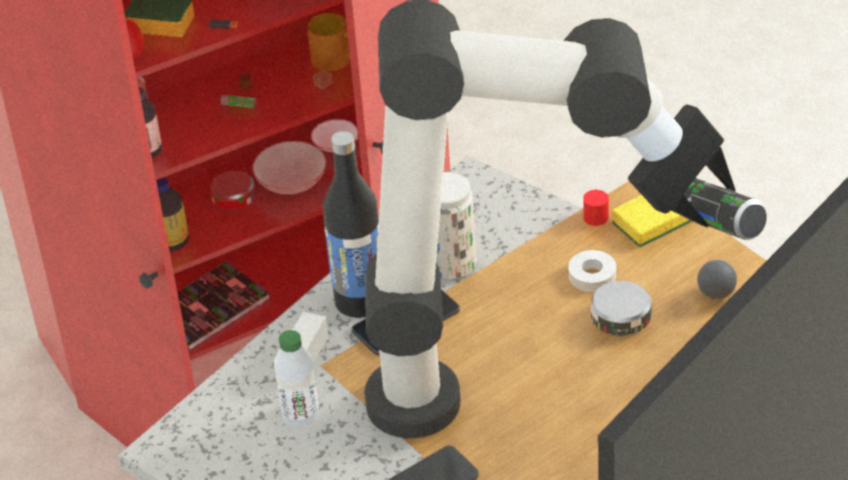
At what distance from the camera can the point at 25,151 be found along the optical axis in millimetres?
3683

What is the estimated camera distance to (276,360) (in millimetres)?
2868

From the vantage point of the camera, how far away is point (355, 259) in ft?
9.852

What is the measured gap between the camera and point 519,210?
3231 mm

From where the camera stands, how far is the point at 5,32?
3.490 metres

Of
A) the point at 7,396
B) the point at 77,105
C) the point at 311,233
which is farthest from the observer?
the point at 311,233

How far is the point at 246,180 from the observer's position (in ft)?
13.738

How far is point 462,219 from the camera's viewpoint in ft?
10.010

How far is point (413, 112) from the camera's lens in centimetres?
253.5

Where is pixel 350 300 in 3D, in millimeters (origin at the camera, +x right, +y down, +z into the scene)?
(-105, 86, 3058)

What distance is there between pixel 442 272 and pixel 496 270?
82 mm

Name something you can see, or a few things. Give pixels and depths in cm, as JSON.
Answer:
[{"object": "bottle", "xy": [349, 228], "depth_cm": 296.5}, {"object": "ball", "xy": [717, 279], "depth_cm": 302.2}]

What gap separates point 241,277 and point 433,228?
1.706 meters

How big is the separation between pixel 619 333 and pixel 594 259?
0.149 meters

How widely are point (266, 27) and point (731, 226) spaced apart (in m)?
1.395

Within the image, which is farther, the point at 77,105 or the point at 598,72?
the point at 77,105

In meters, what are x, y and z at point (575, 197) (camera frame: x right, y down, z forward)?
(0.319, -0.089, 4.518)

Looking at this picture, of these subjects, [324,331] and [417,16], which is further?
[324,331]
